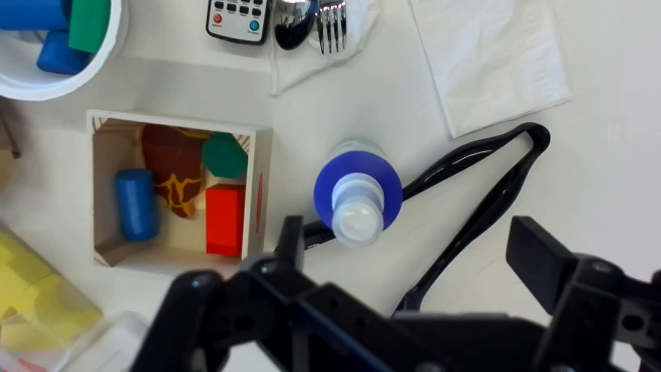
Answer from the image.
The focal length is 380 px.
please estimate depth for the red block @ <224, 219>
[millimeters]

Roughly 334 mm.

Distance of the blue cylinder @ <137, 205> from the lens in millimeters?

Looks like 334 mm.

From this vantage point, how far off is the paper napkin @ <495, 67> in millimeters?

330 mm or so.

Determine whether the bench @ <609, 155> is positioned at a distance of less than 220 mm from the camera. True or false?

False.

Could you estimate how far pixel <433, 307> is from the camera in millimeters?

It's 378 mm away.

